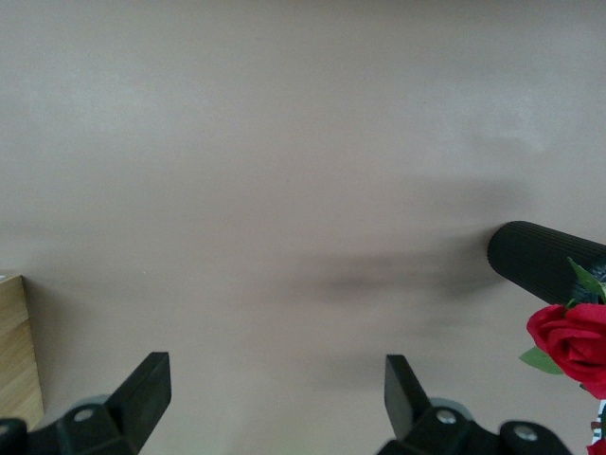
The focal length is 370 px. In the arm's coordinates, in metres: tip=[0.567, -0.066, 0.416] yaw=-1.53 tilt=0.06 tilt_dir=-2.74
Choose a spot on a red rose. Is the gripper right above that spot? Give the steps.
Red rose: at (571, 336)
Where the gripper would land: (289, 220)
Offset right in the image ≈ 0.227 m
Offset up in the image ≈ -0.051 m
Image right, in the arm's axes = (cos(yaw), sin(yaw)) = (cos(-1.53), sin(-1.53)) = (0.041, -0.999)
Image up, in the arm's axes = (-sin(yaw), cos(yaw)) = (0.999, 0.041)
Move = offset right * image right + offset up * image up = 0.227 * (0.041, -0.999) + (-0.051) * (0.999, 0.041) = (-0.042, -0.229) m
New position = tip + move = (0.567, -0.066) + (-0.042, -0.229) = (0.525, -0.295) m
Length of the move = sqrt((-0.042)^2 + (-0.229)^2) = 0.233 m
Lined up (within 0.02 m)? 0.233 >= 0.02, so no
